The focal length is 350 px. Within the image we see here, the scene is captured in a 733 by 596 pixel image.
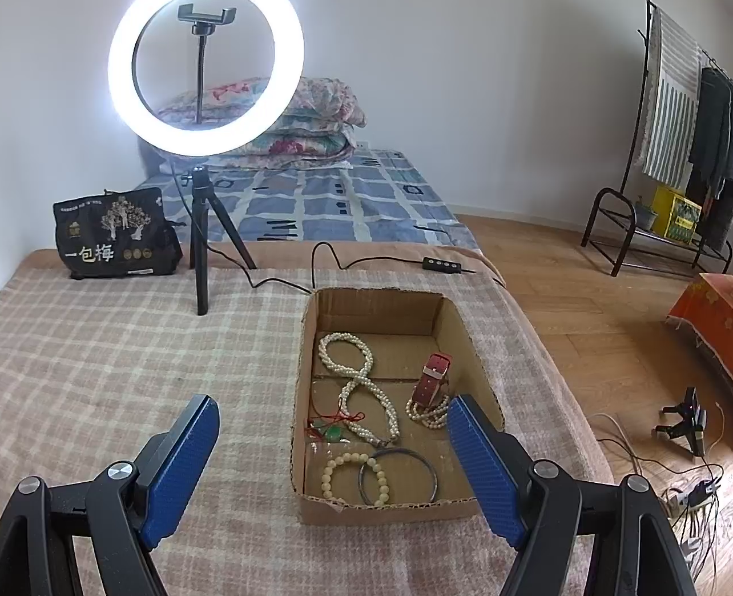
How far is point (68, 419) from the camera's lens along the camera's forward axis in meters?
0.260

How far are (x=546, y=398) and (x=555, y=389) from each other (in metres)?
0.029

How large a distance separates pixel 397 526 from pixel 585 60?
210.9 centimetres

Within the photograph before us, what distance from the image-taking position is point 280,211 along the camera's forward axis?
0.796m

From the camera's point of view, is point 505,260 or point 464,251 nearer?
point 464,251

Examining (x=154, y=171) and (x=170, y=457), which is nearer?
(x=170, y=457)

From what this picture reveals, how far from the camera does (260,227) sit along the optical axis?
0.714 metres

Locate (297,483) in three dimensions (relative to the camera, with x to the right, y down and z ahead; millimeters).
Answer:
(-47, 132, 221)

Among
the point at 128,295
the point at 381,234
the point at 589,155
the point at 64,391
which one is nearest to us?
the point at 64,391

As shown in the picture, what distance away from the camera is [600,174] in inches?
64.60

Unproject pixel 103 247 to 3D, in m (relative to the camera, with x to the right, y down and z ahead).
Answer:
(-0.428, -0.086, 0.453)

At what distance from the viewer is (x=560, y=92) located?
4.556ft

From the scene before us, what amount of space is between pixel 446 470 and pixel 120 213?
566mm

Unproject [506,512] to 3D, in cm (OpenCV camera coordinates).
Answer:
(3.5, 5.0, 6.8)

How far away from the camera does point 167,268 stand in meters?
0.501

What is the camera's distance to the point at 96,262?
1.505 feet

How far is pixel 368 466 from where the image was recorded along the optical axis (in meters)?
0.281

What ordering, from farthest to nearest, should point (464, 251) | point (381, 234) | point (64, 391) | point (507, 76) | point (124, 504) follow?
point (507, 76) > point (381, 234) > point (464, 251) > point (64, 391) > point (124, 504)

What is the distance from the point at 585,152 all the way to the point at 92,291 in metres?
2.179

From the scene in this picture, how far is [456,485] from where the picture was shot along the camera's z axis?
10.67 inches

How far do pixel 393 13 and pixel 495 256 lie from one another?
46.23 inches

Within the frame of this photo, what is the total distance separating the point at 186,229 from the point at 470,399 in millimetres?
709

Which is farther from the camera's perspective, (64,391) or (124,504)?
(64,391)
